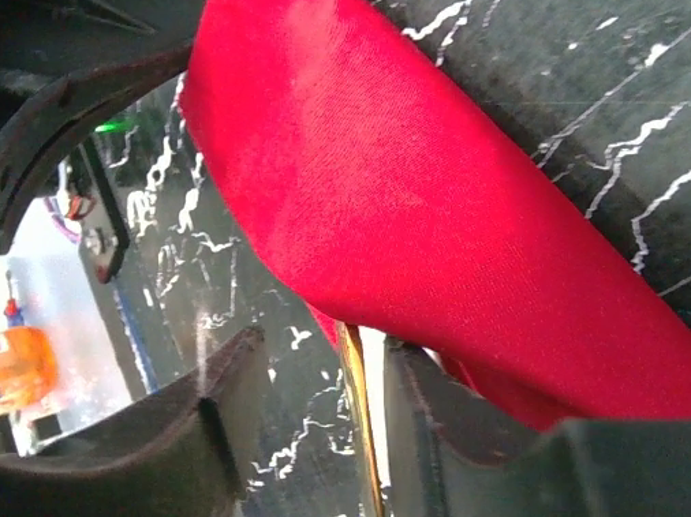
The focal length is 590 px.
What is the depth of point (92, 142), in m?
0.41
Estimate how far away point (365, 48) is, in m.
0.15
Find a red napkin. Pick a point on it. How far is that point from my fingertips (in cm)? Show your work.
Where the fingertips would meet: at (319, 339), depth ≈ 14.9 cm
Red napkin: at (403, 216), depth ≈ 13.8 cm
Forward = object depth - fingertip depth = 13.8 - 14.9 = -1.1 cm
Right of the fingertips ≈ 2.0 cm
Down from the fingertips ≈ -3.0 cm
Straight-line distance = √(forward² + right² + down²) = √((-1.1)² + 2.0² + (-3.0)²) = 3.8 cm
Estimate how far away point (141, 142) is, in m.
0.33
